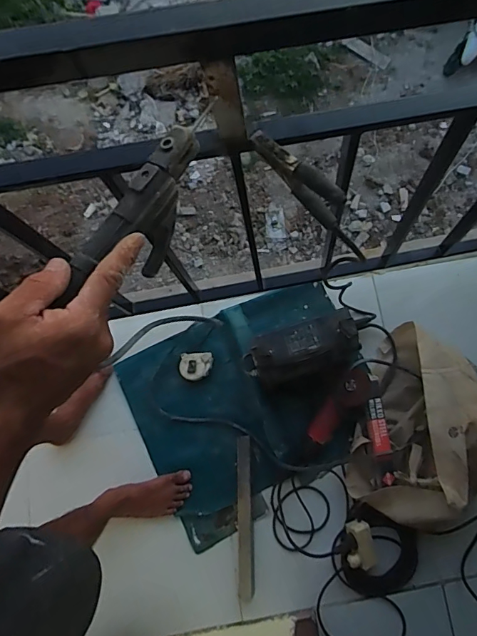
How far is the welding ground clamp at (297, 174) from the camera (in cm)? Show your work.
Edge pixels: (250, 136), (338, 224)
True span ≈ 15.5 cm
Span in pixels = sqrt((338 - 250)^2 + (224 - 136)^2) = 124 px
Focal length ≈ 440 px
Distance = focal length * true span / span in pixels = 440 * 15.5 / 124 = 55.0 cm
